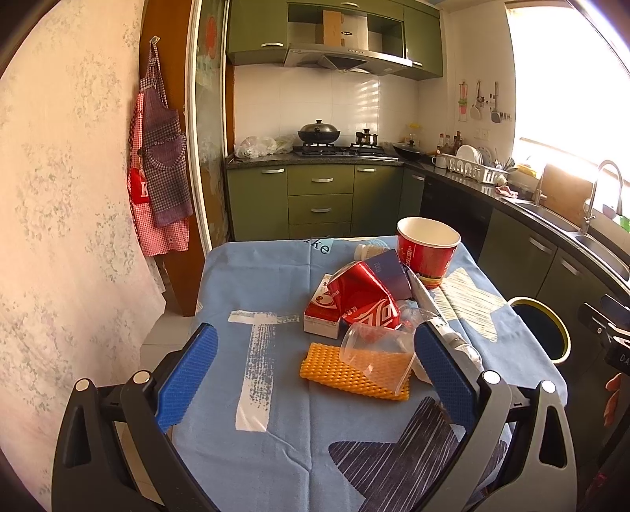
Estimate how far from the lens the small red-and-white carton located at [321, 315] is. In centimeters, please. approx. 34.0 centimetres
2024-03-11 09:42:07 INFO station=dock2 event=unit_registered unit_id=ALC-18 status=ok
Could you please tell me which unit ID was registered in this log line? The registered unit ID is ALC-18.
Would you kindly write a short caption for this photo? A robot gripper reaches toward a pile of empty containers on a cloth-covered kitchen table.
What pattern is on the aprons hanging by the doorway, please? A small checked pattern
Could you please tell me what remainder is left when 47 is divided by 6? A remainder of 5
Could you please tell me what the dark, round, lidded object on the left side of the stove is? It is a cooking pan with a lid.
